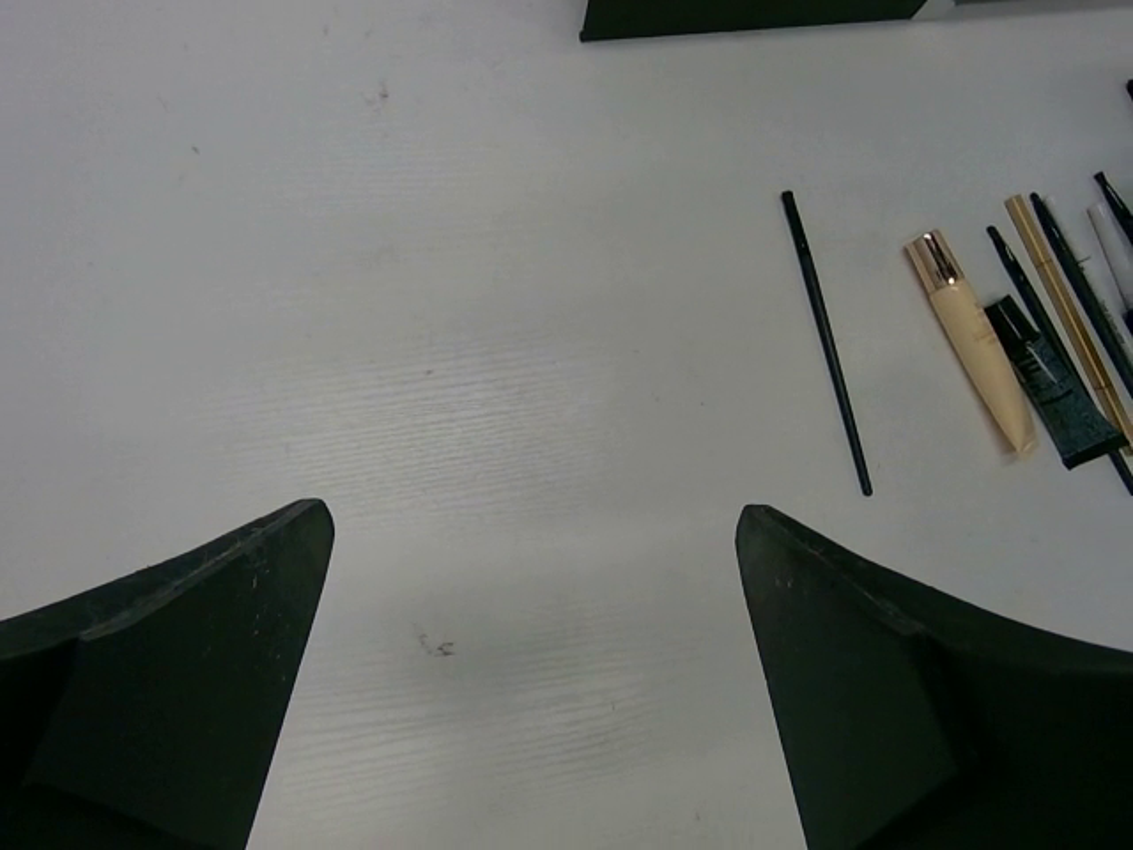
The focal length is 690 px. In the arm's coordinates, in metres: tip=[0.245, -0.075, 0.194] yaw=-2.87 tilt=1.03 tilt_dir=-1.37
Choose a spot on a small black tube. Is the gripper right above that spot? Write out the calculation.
Small black tube: at (1084, 434)
Going straight down, the gripper lands at: (502, 526)
Gap right in the image: about 0.295 m
Gap up in the image: about 0.049 m
Image right, in the arm's axes = (cos(yaw), sin(yaw)) = (cos(-2.87), sin(-2.87)) = (-0.963, -0.268)
Image up, in the arm's axes = (-sin(yaw), cos(yaw)) = (0.268, -0.963)
Move = gap right * image right + gap up * image up = 0.295 * (-0.963, -0.268) + 0.049 * (0.268, -0.963) = (-0.271, -0.126) m
New position = tip + move = (0.245, -0.075) + (-0.271, -0.126) = (-0.026, -0.201) m
Distance to move = sqrt((-0.271)^2 + (-0.126)^2) = 0.299 m
Lined up (within 0.02 m)? 0.299 >= 0.02, so no
